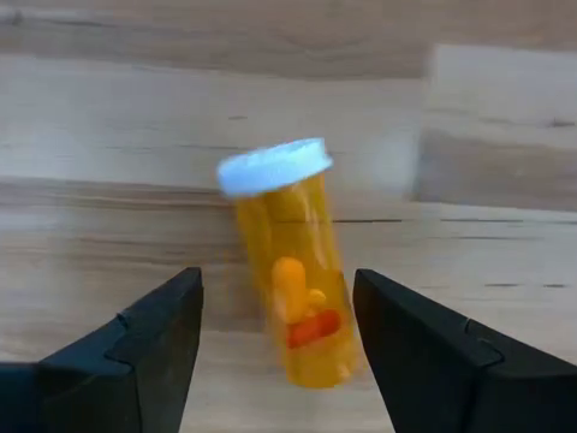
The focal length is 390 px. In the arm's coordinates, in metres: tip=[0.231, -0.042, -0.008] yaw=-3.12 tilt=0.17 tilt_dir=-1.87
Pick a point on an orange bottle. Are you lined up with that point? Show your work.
Orange bottle: at (291, 265)
Where the gripper would land: (286, 287)
Offset right in the image ≈ 0.000 m
Offset up in the image ≈ 0.008 m
Image right, in the arm's axes = (cos(yaw), sin(yaw)) = (cos(-3.12), sin(-3.12)) = (-1.000, -0.022)
Image up, in the arm's axes = (-sin(yaw), cos(yaw)) = (0.022, -1.000)
Move = offset right · image right + offset up · image up = 0.000 · (-1.000, -0.022) + 0.008 · (0.022, -1.000) = (0.000, -0.008) m
Target = tip + move = (0.231, -0.042) + (0.000, -0.008) = (0.231, -0.050) m
Length of the move = √(0.000² + (-0.008)²) = 0.008 m
Lined up (within 0.02 m)? 0.008 < 0.02, so yes
